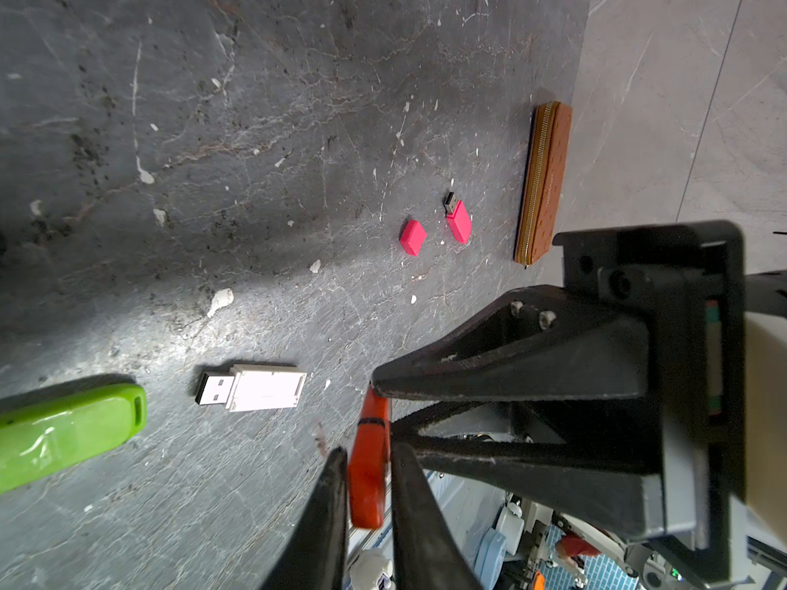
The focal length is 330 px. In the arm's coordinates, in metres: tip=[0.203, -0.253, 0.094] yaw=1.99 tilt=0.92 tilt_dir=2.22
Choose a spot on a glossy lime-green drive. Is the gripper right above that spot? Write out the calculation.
Glossy lime-green drive: pixel (3, 451)
Going straight down, the gripper lands at: (228, 375)
Offset right in the image ≈ -0.065 m
Offset up in the image ≈ 0.009 m (as if seen from straight overhead; perspective puts the point's pixel below the landing spot)
Image right, in the arm's axes = (cos(yaw), sin(yaw)) = (cos(1.99), sin(1.99)) = (-0.407, 0.913)
Image up, in the arm's axes = (-sin(yaw), cos(yaw)) = (-0.913, -0.407)
Move = offset right × image right + offset up × image up = -0.065 × (-0.407, 0.913) + 0.009 × (-0.913, -0.407) = (0.018, -0.063) m
Target = tip + move = (0.203, -0.253) + (0.018, -0.063) = (0.221, -0.316) m
Distance to move = √(0.018² + (-0.063)²) = 0.066 m
Lined up (within 0.02 m)? 0.066 ≥ 0.02, so no
